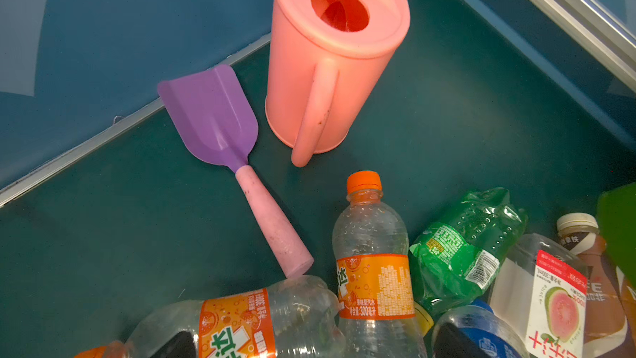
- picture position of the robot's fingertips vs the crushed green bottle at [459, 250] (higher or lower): lower
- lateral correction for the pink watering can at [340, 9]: 2.4 cm to the right
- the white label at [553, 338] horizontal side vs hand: right
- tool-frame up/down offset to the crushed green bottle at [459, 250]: 4.6 cm down
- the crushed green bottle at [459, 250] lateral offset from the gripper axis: 13.7 cm to the right
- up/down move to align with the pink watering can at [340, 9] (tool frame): 12.7 cm up
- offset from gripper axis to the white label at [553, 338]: 20.6 cm to the right / 9.5 cm down
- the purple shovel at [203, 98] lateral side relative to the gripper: left
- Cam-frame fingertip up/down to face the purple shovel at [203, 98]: up
